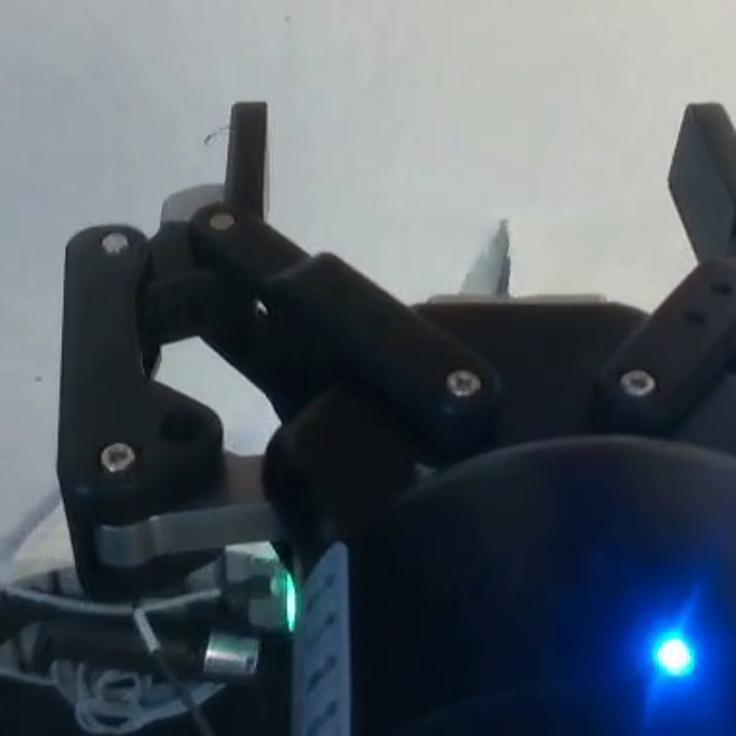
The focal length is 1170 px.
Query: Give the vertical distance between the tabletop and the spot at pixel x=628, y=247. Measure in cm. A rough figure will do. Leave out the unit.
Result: 0
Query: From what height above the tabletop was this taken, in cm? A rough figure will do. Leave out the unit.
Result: 44
